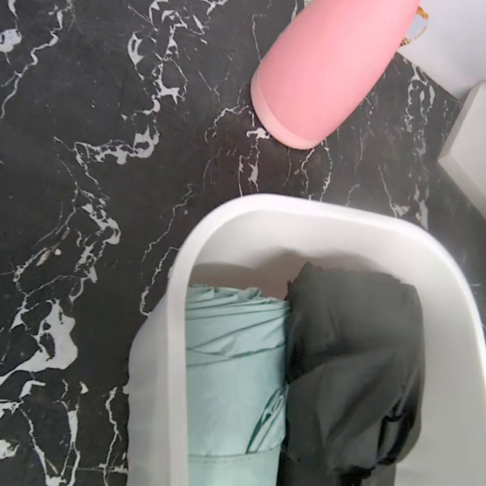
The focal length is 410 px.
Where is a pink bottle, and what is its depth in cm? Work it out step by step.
Location: (328, 58)
Opposite edges: (312, 1), (389, 62)
Span in pixels = √((389 - 312)² + (62 - 1)²) = 98 px
True span ≈ 6.6 cm
Distance = focal length × true span / span in pixels = 410 × 6.6 / 98 = 27.6 cm
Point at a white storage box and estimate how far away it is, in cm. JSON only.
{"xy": [251, 244], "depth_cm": 18.3}
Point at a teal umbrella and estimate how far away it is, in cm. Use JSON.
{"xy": [235, 323], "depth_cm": 17.8}
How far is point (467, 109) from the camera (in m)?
0.472
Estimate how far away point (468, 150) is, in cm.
45.0
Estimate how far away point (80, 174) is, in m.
0.273
